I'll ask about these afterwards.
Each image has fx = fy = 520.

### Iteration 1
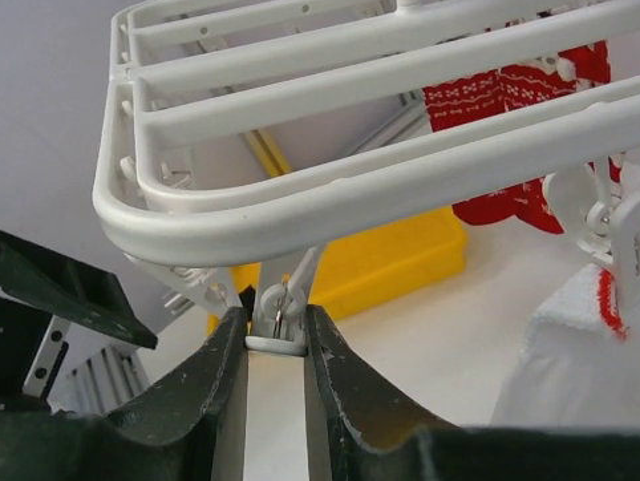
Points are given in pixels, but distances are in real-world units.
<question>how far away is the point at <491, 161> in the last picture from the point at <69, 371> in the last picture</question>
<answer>940 mm</answer>
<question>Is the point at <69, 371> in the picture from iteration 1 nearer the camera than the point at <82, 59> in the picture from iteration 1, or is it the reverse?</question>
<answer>the point at <82, 59> in the picture from iteration 1</answer>

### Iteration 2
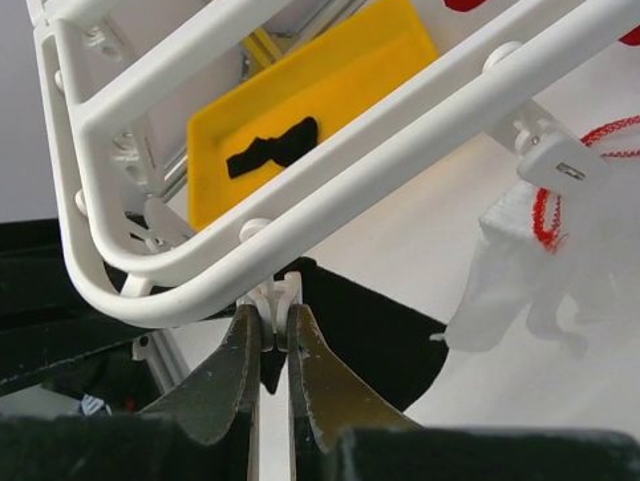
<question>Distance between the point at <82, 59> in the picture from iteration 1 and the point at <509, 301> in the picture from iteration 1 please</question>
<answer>660 mm</answer>

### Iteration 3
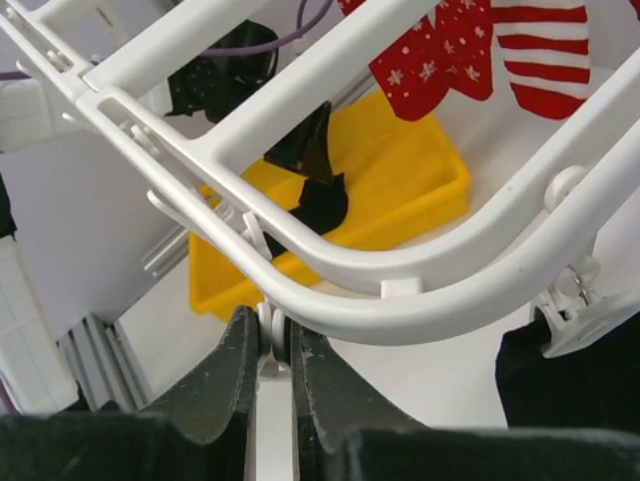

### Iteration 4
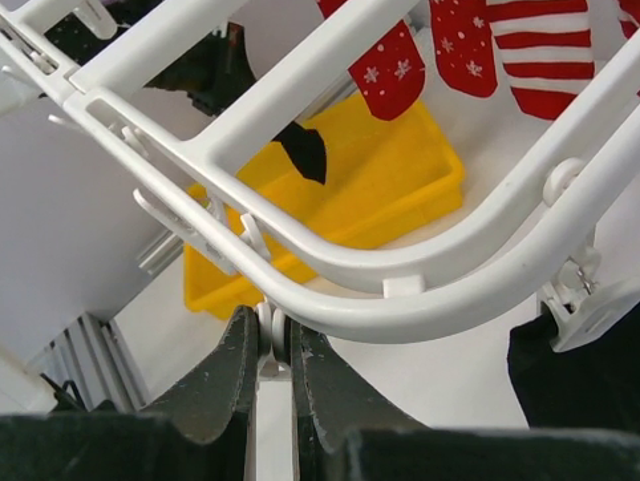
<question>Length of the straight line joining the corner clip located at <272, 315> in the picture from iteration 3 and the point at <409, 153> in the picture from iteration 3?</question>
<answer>631 mm</answer>
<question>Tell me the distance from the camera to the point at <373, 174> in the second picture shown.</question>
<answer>137 mm</answer>
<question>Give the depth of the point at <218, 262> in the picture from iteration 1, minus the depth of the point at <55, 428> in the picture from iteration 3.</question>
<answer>84 mm</answer>
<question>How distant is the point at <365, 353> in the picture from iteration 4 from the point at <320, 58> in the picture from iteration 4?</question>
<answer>419 mm</answer>
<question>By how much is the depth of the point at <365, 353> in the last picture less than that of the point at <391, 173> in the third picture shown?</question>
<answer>163 mm</answer>
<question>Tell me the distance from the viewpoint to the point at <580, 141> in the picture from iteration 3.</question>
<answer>139 mm</answer>
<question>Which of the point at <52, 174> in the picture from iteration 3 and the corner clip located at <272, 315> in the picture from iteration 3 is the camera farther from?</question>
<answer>the point at <52, 174> in the picture from iteration 3</answer>
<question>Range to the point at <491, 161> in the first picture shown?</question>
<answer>127 mm</answer>
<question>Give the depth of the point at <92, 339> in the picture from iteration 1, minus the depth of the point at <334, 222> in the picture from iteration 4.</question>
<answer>191 mm</answer>
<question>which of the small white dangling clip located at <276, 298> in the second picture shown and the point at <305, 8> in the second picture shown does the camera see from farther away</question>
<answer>the point at <305, 8> in the second picture shown</answer>
